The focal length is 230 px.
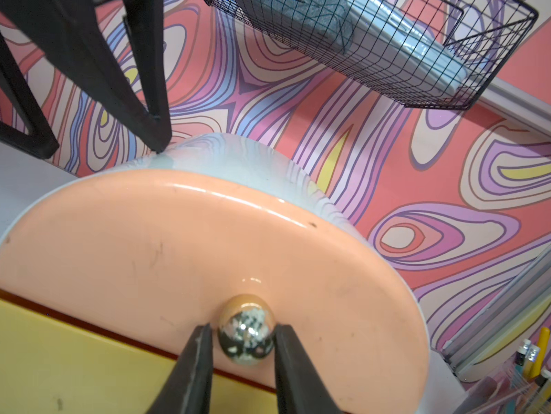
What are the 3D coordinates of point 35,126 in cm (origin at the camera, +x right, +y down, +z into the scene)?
(-15.5, -4.9, 13.1)

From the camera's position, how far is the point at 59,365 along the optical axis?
3.55 inches

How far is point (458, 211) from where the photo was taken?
20.33 inches

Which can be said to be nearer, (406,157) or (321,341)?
(321,341)

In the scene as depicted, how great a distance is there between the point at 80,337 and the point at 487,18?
0.629 m

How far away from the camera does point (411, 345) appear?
0.107m

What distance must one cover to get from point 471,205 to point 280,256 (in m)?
0.574

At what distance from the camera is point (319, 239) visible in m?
0.085

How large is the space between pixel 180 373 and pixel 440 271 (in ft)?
2.070

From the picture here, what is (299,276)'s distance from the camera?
88 millimetres

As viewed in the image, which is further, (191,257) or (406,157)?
(406,157)

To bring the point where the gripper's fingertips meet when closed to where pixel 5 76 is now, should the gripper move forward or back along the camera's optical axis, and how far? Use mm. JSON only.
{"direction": "forward", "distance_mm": 21}

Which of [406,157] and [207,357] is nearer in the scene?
[207,357]

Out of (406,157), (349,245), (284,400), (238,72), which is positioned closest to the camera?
(284,400)

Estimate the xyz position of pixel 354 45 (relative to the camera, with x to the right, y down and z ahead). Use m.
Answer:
(0.091, -0.180, 0.290)

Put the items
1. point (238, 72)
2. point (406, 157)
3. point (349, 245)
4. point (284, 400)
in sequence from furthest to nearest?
point (406, 157) → point (238, 72) → point (349, 245) → point (284, 400)

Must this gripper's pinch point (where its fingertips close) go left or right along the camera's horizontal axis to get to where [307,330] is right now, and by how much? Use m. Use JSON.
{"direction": "right", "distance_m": 0.024}

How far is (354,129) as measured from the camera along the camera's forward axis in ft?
1.562

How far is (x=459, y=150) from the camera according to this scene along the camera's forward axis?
1.591ft

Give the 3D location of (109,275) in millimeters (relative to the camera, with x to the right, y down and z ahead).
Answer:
(-63, 24, 81)

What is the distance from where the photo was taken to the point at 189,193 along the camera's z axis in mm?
76

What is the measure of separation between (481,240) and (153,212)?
0.650 meters

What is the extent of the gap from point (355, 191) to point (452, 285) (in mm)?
296

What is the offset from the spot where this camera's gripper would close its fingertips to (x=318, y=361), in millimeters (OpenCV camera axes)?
(29, 10, 6)

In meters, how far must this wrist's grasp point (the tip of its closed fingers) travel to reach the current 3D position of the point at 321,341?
0.030

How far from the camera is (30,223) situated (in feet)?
0.241

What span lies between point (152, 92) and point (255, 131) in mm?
383
